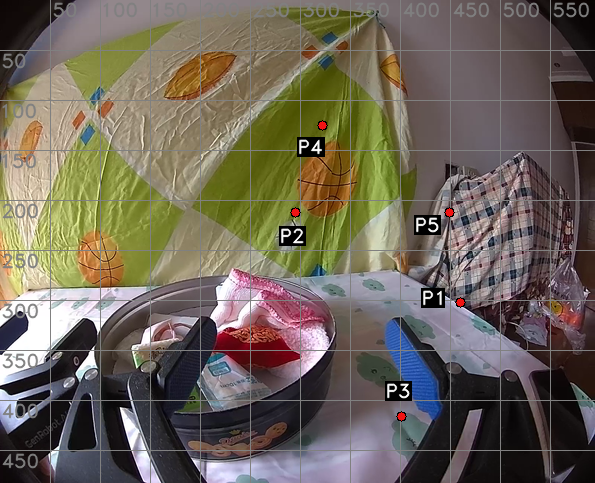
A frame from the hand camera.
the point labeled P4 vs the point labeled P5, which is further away point labeled P5
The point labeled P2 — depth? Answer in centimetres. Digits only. 47.7
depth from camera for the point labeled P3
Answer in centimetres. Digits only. 15.9
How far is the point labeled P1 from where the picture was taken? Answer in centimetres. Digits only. 48.7
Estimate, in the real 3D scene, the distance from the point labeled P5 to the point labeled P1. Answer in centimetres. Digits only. 24.3
